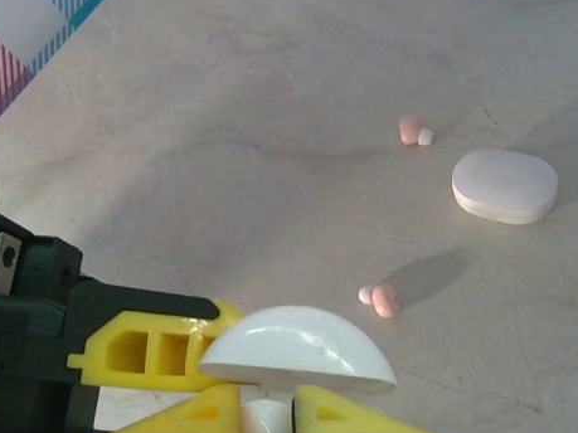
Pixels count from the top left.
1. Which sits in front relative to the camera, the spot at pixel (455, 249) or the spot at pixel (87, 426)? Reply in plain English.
Of the spot at pixel (455, 249) and the spot at pixel (87, 426), the one in front from the camera's view is the spot at pixel (87, 426).
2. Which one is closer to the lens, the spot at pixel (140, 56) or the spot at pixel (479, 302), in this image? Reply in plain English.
Comparing the spot at pixel (140, 56) with the spot at pixel (479, 302), the nearer to the camera is the spot at pixel (479, 302).
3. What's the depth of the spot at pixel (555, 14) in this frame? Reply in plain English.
Looking through the camera, the spot at pixel (555, 14) is about 38.5 centimeters away.
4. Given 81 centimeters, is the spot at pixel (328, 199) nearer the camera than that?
yes
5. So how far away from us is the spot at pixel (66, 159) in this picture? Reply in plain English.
Relative to the camera, the spot at pixel (66, 159) sits at a depth of 50.3 centimeters.
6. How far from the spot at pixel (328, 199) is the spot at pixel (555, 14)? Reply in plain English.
The distance from the spot at pixel (555, 14) to the spot at pixel (328, 199) is 22.1 centimeters.
